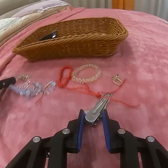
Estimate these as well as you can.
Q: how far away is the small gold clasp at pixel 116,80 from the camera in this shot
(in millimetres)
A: 156
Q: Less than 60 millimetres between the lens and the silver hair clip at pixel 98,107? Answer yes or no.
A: no
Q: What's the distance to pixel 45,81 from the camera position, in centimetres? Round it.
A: 18
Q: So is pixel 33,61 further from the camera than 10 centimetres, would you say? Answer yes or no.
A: yes
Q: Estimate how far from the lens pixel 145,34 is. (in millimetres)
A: 287
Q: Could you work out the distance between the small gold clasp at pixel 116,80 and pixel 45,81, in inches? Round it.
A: 5
